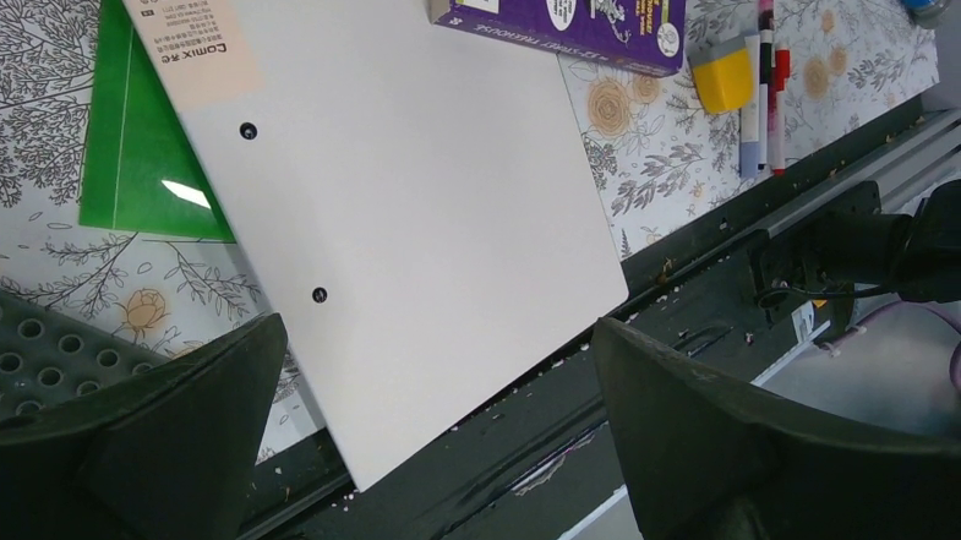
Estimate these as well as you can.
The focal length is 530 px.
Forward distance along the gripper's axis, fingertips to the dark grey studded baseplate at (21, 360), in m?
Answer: 0.030 m
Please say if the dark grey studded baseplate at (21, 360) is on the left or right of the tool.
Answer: left
